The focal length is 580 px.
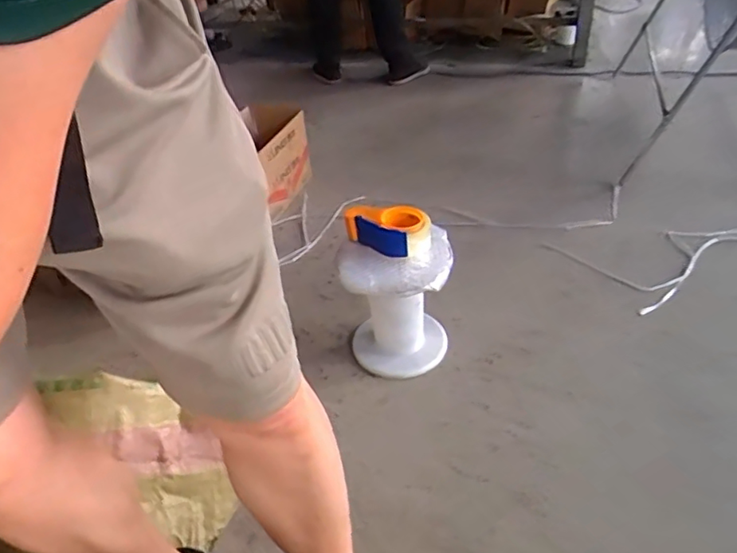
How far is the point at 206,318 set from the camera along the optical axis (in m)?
0.474

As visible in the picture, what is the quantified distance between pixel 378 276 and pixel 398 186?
1016 millimetres

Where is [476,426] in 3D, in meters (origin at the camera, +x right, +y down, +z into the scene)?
(0.197, 0.275, 1.069)

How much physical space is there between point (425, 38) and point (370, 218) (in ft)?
5.240

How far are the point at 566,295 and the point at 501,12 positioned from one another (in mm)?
1446

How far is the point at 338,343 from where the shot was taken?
4.107ft

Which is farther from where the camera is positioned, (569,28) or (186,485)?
(569,28)

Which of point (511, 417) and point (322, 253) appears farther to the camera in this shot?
point (322, 253)

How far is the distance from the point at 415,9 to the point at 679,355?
1798 mm

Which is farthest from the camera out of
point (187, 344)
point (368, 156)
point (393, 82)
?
point (393, 82)

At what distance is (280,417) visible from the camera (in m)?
0.535

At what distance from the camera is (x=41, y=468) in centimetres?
54.9

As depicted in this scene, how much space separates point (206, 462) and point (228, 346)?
539 millimetres

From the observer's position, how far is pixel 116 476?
0.648 meters

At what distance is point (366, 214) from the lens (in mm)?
1066

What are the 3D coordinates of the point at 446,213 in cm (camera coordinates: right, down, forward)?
(23.8, -19.0, 178.1)

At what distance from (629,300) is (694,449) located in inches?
14.13

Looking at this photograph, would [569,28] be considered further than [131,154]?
Yes

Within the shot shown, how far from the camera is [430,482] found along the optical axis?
99.8 centimetres

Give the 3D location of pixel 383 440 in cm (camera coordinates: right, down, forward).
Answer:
(2.8, 30.2, 107.7)

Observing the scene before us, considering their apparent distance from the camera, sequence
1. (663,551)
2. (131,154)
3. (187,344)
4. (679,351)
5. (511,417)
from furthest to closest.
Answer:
1. (679,351)
2. (511,417)
3. (663,551)
4. (187,344)
5. (131,154)

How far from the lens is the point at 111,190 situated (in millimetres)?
392

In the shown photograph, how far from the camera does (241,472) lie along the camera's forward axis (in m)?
0.598
